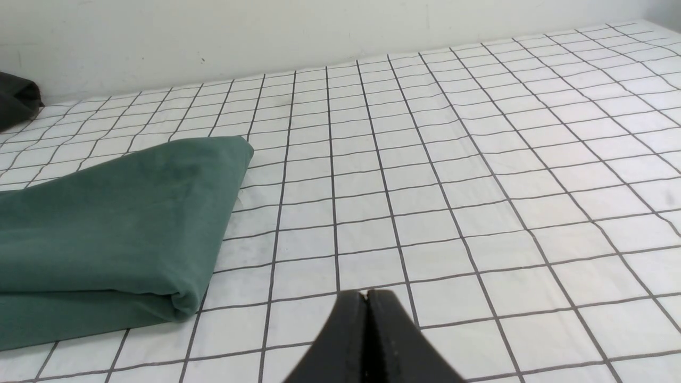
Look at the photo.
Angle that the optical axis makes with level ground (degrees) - 32°
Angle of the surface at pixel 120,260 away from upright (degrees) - 85°
